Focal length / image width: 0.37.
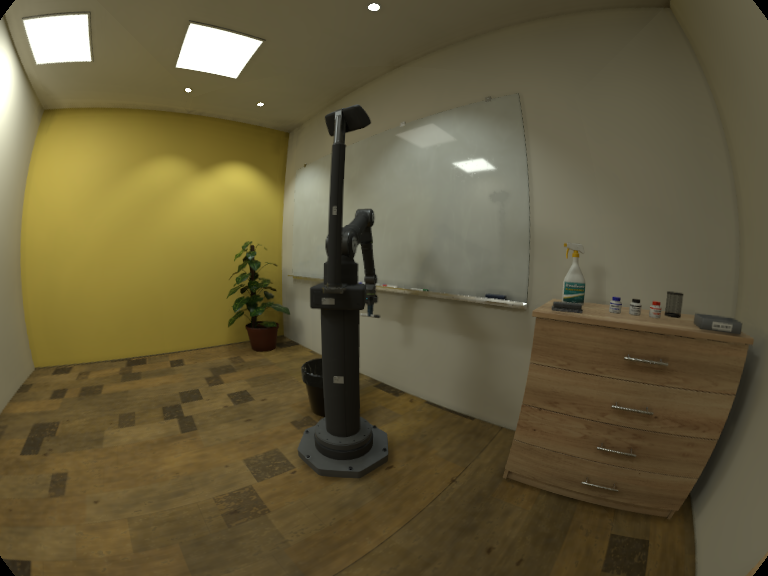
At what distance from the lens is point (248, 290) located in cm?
292.8

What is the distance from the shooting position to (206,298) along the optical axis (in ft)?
8.444

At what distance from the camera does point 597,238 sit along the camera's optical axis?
1.062 m

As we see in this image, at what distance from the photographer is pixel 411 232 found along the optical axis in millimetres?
1843

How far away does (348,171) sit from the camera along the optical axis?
2.257m

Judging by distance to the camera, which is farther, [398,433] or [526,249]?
[398,433]

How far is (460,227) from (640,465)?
151.4 centimetres

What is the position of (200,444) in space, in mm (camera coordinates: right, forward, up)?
(-977, 1118, -833)

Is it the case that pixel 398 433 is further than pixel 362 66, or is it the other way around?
pixel 362 66

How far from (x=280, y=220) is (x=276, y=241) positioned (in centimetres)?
25.7

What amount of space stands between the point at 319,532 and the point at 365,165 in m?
2.320

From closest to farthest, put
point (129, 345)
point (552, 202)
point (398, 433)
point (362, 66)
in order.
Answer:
point (552, 202) < point (398, 433) < point (362, 66) < point (129, 345)

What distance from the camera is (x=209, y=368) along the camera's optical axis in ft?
6.913

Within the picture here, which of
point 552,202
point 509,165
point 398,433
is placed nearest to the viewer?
point 552,202

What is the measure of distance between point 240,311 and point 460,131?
256.1 cm

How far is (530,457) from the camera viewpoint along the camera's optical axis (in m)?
0.916

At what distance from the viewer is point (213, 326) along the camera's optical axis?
2.647m

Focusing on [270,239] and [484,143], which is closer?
[484,143]

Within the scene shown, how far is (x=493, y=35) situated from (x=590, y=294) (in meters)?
1.715

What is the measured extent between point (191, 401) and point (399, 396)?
1.488 m

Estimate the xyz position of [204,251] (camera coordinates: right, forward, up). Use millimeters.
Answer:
(-1869, 2515, 380)

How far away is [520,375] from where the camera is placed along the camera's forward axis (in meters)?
1.379

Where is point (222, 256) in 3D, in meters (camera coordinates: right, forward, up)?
(-1.727, 2.669, 0.337)
